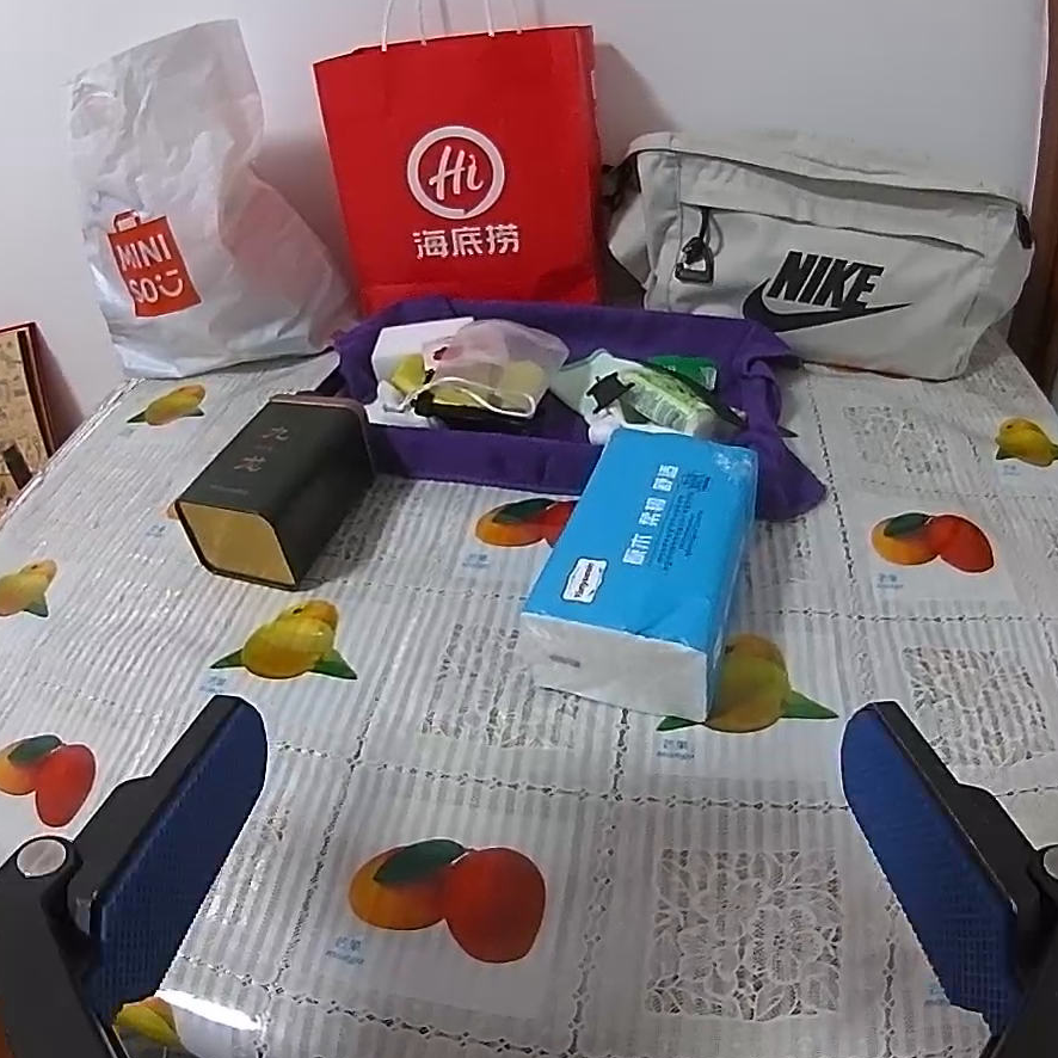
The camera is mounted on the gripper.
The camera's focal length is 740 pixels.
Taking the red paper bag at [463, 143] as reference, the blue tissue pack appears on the right side in the photo.
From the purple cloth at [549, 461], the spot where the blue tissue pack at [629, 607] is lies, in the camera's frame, 3.7 cm right, 7.3 cm down and 14.7 cm back.
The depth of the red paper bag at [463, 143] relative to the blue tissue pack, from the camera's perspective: farther.
